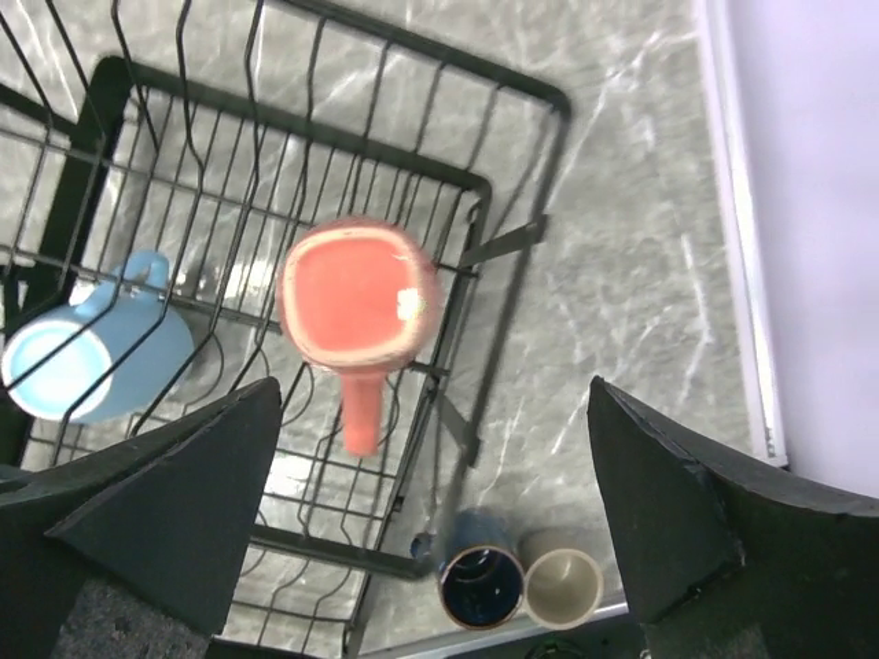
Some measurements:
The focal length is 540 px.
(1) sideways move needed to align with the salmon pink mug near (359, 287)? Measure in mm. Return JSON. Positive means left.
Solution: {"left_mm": 23}
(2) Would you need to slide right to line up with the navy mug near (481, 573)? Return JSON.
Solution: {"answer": true}
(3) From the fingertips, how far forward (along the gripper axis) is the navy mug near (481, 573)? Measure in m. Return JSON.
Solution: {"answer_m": 0.041}
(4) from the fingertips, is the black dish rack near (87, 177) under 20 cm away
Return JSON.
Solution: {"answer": false}
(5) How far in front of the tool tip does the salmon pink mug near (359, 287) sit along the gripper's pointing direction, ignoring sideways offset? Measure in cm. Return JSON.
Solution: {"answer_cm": 3.5}
